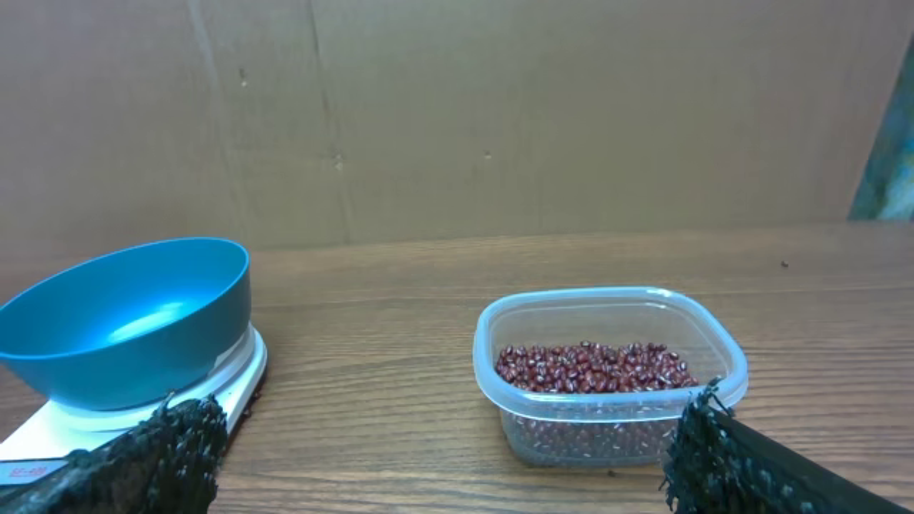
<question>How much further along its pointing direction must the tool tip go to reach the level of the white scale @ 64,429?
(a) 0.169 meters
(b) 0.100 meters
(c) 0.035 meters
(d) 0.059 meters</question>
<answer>a</answer>
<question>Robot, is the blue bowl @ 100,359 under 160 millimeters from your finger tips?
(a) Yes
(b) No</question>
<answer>b</answer>
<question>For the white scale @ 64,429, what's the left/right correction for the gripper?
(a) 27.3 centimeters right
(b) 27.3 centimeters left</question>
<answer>b</answer>
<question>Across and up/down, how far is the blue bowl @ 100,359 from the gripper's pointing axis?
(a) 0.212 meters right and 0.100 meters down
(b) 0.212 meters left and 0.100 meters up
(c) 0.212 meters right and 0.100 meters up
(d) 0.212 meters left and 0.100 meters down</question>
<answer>d</answer>
